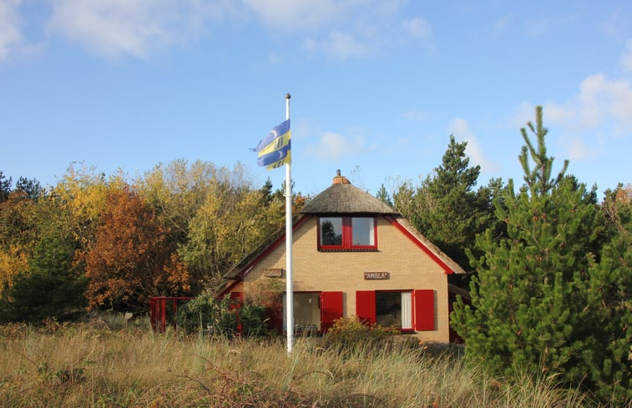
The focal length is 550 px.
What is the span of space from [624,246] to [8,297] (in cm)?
1576

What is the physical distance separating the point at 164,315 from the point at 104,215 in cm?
984

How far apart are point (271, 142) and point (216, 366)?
605 centimetres

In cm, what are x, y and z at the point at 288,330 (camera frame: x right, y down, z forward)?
(-52, 240, 1047)

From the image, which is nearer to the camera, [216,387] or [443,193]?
[216,387]

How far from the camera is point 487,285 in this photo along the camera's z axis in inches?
401

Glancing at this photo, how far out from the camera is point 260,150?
470 inches

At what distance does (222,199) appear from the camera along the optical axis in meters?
28.5

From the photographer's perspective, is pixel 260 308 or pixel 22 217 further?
pixel 22 217

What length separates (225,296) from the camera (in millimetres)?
18641

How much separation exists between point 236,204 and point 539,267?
1986cm

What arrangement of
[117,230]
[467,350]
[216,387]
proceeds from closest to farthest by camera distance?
[216,387], [467,350], [117,230]

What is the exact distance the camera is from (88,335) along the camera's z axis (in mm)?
9547

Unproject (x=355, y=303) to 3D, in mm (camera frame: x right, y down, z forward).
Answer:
(1450, 3671, 20438)

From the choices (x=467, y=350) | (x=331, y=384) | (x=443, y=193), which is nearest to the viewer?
(x=331, y=384)

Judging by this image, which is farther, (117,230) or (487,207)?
(487,207)

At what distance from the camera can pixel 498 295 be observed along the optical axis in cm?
981

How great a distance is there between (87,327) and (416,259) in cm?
1302

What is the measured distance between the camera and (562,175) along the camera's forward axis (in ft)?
41.4

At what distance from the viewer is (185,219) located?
29.3 meters

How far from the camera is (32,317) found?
15.6 metres

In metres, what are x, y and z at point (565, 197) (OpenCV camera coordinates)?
(4.73, -0.13, 10.49)

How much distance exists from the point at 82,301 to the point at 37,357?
11.0m
